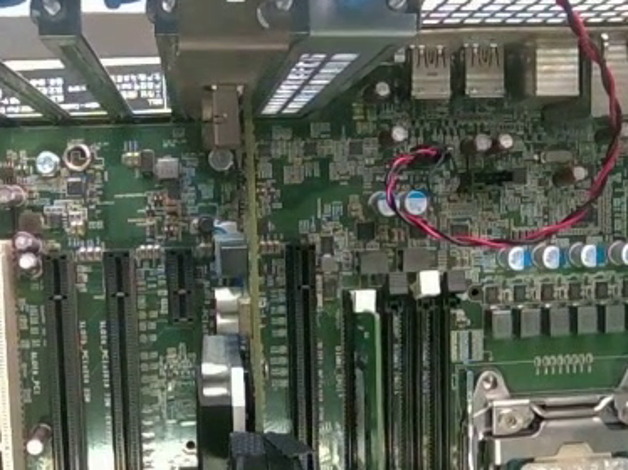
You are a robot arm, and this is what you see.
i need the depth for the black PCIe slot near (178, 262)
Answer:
Approx. 22.4cm.
